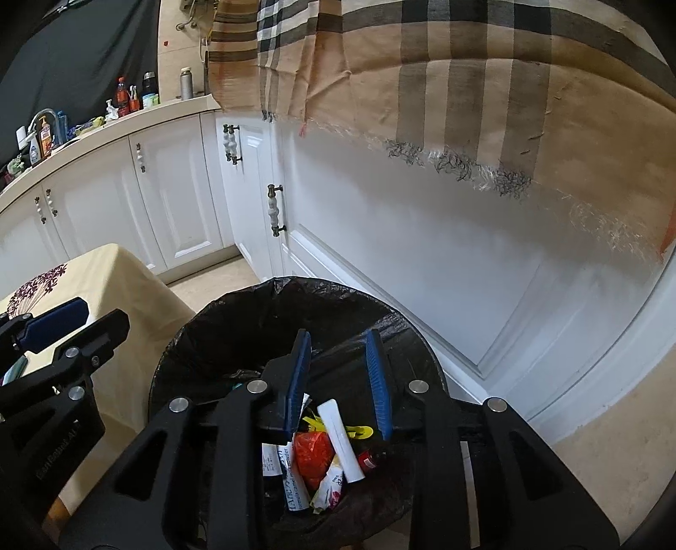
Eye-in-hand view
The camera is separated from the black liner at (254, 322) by 298 millimetres.
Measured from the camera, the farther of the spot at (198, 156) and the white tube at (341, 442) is the spot at (198, 156).
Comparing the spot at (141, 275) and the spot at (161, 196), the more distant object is the spot at (161, 196).
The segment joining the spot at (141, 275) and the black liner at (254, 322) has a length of 161 millimetres.
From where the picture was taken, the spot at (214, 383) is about 263 millimetres away.
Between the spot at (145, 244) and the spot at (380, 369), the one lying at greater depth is the spot at (145, 244).
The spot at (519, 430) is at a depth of 51 millimetres.
